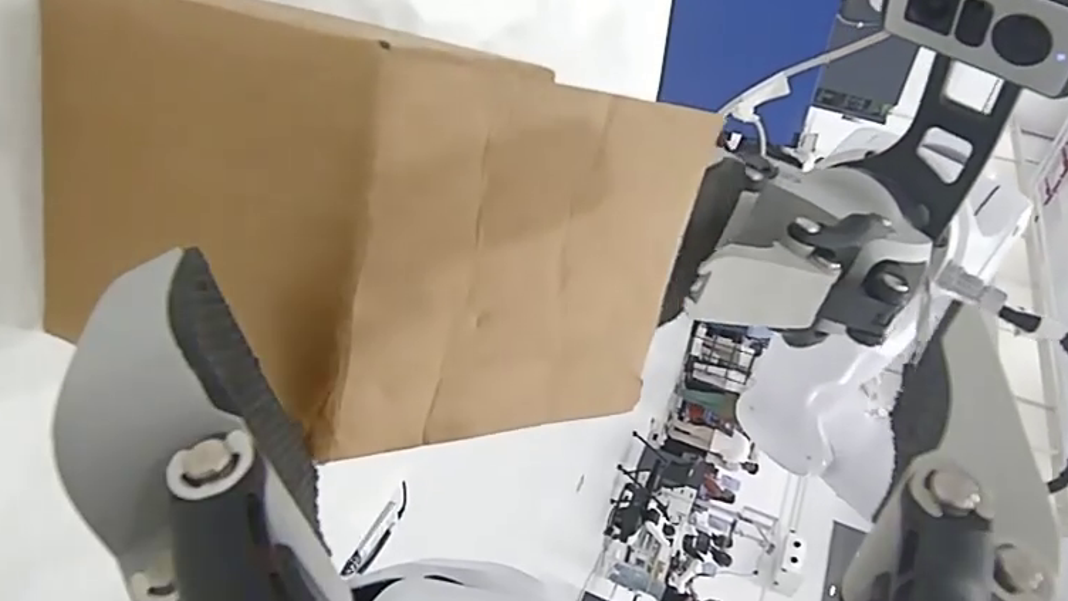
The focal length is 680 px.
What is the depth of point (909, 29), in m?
0.226
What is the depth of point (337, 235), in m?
0.118
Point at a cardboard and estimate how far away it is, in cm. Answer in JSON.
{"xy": [435, 237], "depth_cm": 12.8}
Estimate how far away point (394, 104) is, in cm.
11.3
